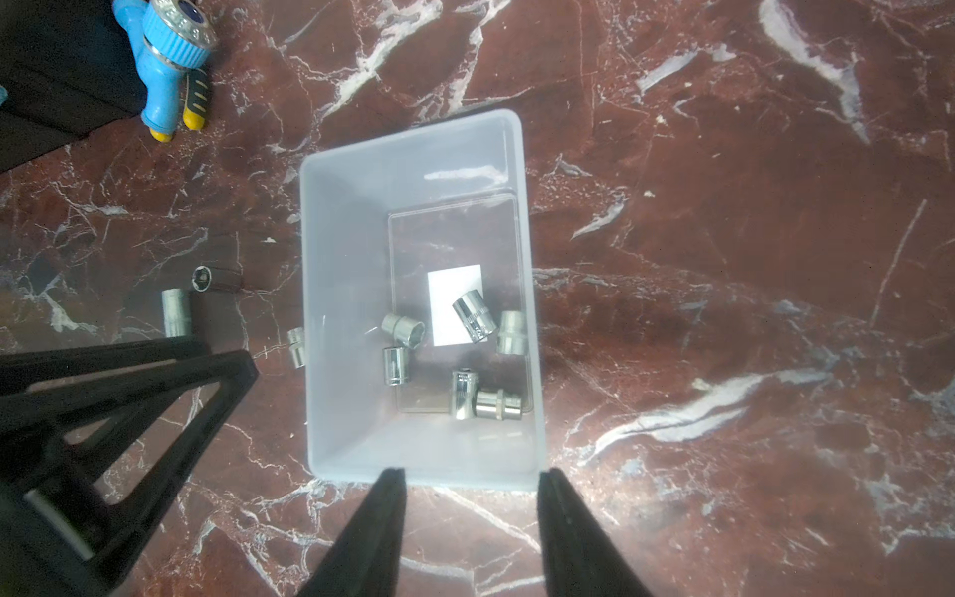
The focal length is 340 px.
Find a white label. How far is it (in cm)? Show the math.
Location: (455, 284)
Edges: (453, 268), (459, 343)
Span in pixels = √((459 − 453)² + (343 − 268)²) = 75 px
Physical span ≈ 4.5 cm
Distance = focal length × physical span ÷ span in pixels = 340 × 4.5 ÷ 75 = 20.4 cm
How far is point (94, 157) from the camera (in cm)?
31.9
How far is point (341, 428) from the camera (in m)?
0.174
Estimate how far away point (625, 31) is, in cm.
20.0
